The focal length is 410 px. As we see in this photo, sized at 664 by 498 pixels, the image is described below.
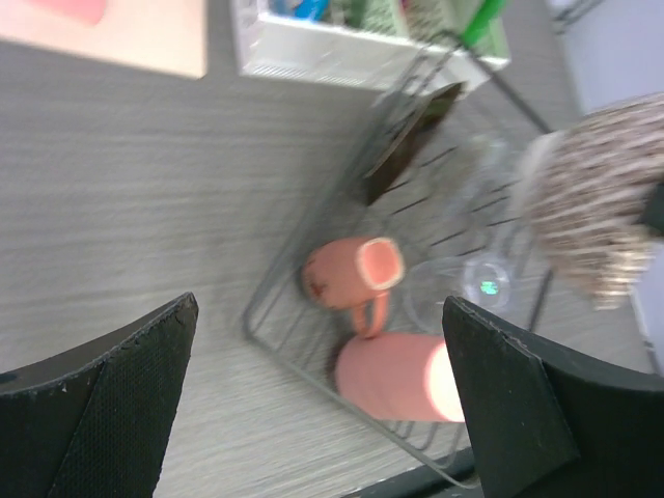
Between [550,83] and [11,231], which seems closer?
[11,231]

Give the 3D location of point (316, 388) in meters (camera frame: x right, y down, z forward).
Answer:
(-0.016, 0.139, 0.412)

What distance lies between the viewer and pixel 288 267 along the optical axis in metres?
0.43

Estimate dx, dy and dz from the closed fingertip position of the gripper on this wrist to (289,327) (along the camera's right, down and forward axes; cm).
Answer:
(-4.0, 5.9, 26.5)

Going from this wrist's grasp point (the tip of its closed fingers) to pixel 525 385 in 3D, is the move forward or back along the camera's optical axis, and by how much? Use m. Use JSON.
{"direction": "back", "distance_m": 0.060}

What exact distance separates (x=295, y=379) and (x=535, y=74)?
64.2cm

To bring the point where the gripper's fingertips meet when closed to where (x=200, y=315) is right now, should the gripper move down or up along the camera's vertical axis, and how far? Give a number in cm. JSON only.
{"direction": "down", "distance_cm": 4.2}

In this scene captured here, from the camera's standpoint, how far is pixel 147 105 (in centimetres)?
40.1

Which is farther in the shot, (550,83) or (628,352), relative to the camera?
(550,83)

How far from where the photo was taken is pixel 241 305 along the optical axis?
398 millimetres

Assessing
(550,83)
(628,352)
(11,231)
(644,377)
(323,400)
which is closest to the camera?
(644,377)

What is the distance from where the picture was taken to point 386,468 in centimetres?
42.5

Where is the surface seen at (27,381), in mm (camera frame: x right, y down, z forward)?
(-54, 23, 72)

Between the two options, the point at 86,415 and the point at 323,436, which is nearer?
the point at 86,415

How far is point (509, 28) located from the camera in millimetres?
685

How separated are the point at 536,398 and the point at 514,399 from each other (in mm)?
11

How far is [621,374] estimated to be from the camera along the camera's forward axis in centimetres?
7.5

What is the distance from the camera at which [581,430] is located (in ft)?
0.23

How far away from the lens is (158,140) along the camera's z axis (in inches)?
15.66

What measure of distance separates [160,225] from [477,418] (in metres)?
0.34

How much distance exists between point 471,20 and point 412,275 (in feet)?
0.98

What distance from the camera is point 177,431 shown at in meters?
0.35

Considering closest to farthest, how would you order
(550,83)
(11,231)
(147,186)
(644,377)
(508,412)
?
(644,377) < (508,412) < (11,231) < (147,186) < (550,83)

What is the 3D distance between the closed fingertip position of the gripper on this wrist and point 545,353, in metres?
0.08

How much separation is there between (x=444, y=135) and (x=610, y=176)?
0.34 meters

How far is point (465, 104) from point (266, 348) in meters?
0.45

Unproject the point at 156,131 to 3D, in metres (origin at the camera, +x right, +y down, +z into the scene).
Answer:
(-0.174, -0.118, 0.399)
